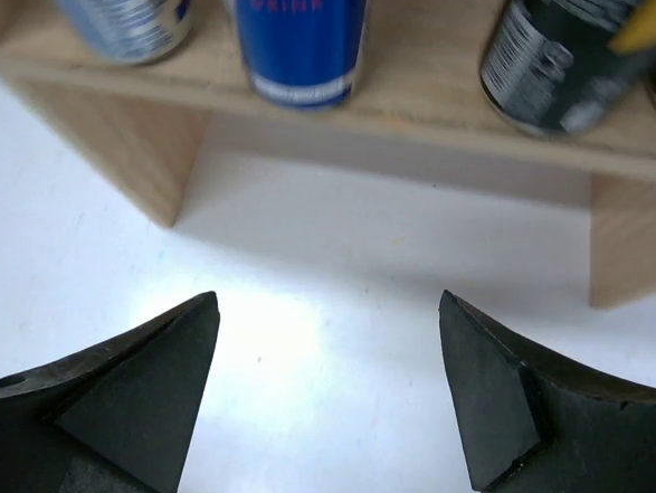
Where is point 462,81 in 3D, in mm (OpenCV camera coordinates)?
(56, -70, 183)

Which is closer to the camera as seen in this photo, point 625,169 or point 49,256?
point 625,169

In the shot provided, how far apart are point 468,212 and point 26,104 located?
1.076 ft

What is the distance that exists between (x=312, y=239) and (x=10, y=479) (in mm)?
331

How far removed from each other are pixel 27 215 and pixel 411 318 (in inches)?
14.17

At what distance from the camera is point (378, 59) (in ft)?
0.62

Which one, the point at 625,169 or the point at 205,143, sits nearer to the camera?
the point at 625,169

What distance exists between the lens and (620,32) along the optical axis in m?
0.12

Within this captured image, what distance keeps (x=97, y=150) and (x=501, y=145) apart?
0.24 metres

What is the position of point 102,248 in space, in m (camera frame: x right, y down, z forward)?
(-0.201, 0.002, 0.395)

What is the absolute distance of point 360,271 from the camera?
1.241ft

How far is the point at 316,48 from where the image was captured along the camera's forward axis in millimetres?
149

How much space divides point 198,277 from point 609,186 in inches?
14.16

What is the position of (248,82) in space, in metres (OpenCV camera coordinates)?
(-0.033, -0.069, 0.186)

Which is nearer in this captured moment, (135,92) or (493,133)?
(493,133)

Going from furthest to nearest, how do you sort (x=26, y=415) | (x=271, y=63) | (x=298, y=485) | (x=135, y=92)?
(x=298, y=485) > (x=135, y=92) > (x=271, y=63) > (x=26, y=415)

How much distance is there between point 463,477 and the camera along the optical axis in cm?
32.3

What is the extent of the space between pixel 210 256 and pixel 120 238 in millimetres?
85

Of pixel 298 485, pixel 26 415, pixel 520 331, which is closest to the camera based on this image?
pixel 26 415

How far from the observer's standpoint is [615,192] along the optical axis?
350 millimetres

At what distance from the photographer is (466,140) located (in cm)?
18.1

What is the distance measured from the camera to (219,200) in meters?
0.41

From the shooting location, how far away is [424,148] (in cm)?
41.4
